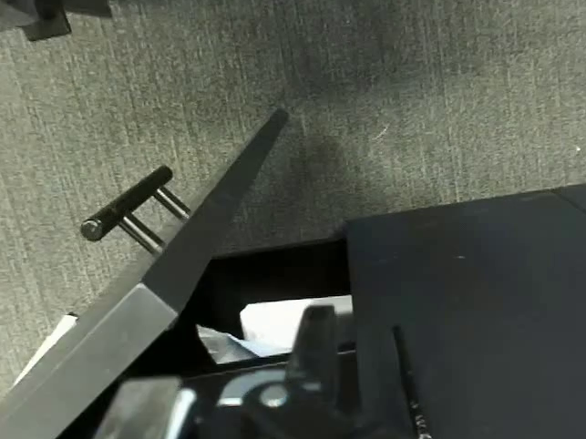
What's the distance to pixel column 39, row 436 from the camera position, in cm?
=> Approx. 31.4 centimeters
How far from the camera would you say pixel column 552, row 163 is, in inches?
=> Approx. 38.0 inches
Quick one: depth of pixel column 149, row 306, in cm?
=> Approx. 27.8 centimeters
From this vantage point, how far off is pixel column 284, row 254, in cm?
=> Approx. 99.8 centimeters
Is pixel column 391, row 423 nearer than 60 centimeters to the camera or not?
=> Yes
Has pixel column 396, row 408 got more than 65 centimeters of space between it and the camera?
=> No
